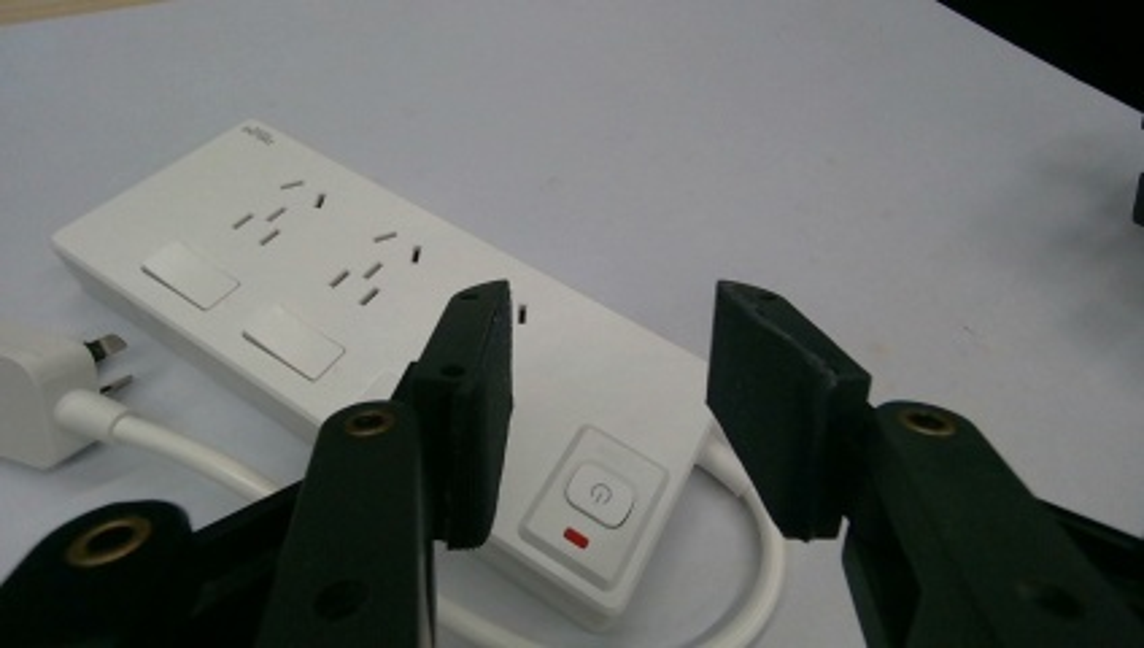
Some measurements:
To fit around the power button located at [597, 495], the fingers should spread 0.5 inches.
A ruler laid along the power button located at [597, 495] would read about 0.7 inches.
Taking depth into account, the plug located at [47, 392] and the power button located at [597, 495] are 5.8 inches apart.
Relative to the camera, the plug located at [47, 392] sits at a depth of 6.0 inches.
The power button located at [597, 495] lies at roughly 6.3 inches from the camera.
